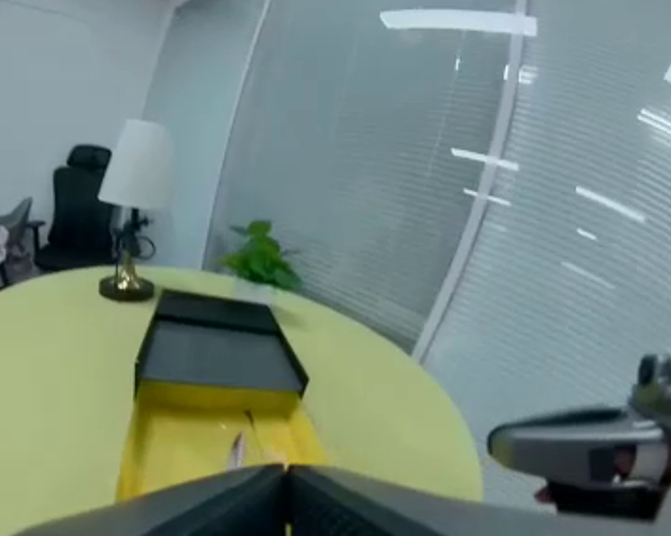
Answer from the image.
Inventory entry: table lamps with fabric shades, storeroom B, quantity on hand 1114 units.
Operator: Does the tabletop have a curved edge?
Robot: Yes, it is curved.
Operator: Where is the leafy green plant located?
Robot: The leafy green plant is on the table, next to the far end of the open box.
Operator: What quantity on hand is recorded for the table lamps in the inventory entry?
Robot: The recorded quantity on hand is 1114 units.
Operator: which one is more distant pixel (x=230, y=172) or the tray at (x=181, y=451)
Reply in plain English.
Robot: Pixel (x=230, y=172), I'd say.
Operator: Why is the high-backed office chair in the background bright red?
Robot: The high-backed office chair in the background is black, not bright red.
